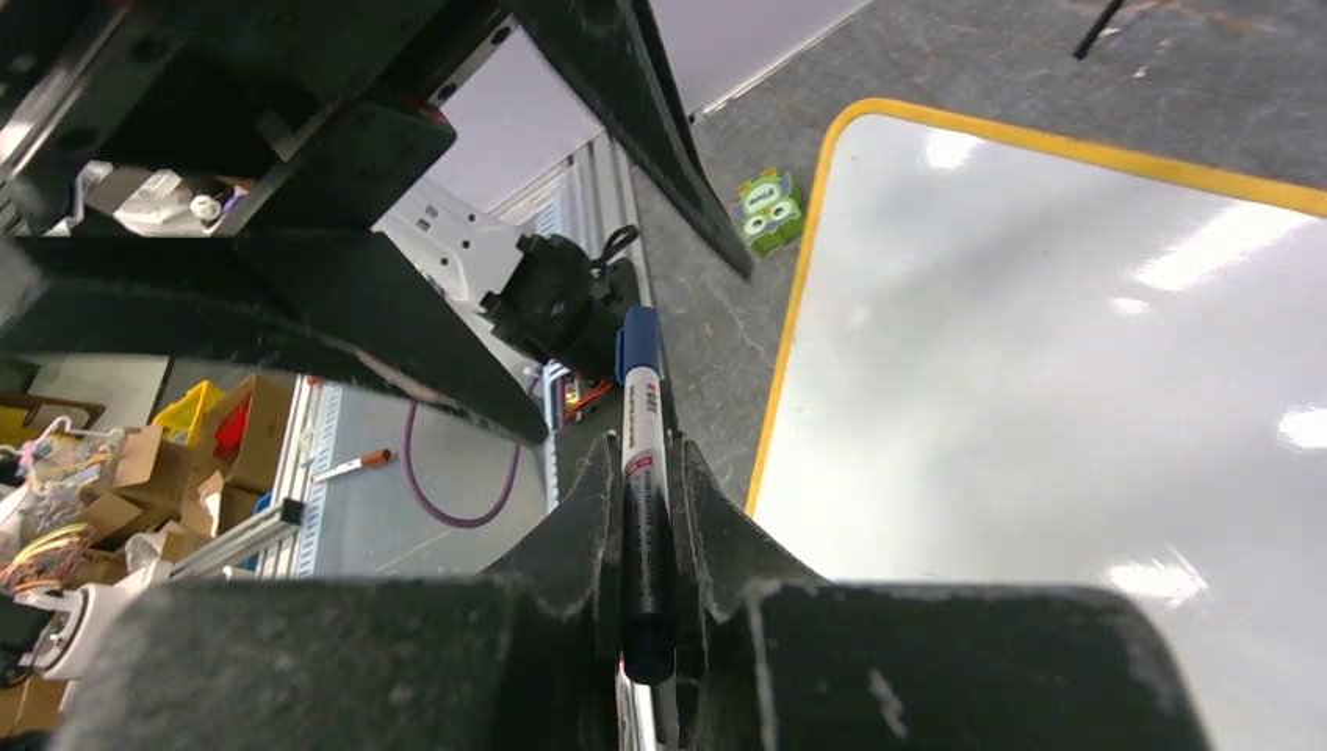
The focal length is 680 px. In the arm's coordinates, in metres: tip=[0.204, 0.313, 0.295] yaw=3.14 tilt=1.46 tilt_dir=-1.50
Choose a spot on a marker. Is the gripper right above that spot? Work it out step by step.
Marker: at (647, 524)
Where the gripper would land: (951, 649)
Gap right in the image ≈ 0.024 m, ignoring height (the point only appears left of the landing spot because of the viewpoint)
Gap up in the image ≈ -0.032 m, ignoring height (the point only appears above the landing spot because of the viewpoint)
Image right, in the arm's axes = (cos(yaw), sin(yaw)) = (cos(3.14), sin(3.14)) = (-1.000, 0.002)
Image up, in the arm's axes = (-sin(yaw), cos(yaw)) = (-0.002, -1.000)
Move = gap right · image right + gap up · image up = 0.024 · (-1.000, 0.002) + (-0.032) · (-0.002, -1.000) = (-0.024, 0.032) m
Target = tip + move = (0.204, 0.313) + (-0.024, 0.032) = (0.180, 0.345) m
Length of the move = √((-0.024)² + 0.032²) = 0.040 m
Lined up (within 0.02 m)? 0.040 ≥ 0.02, so no
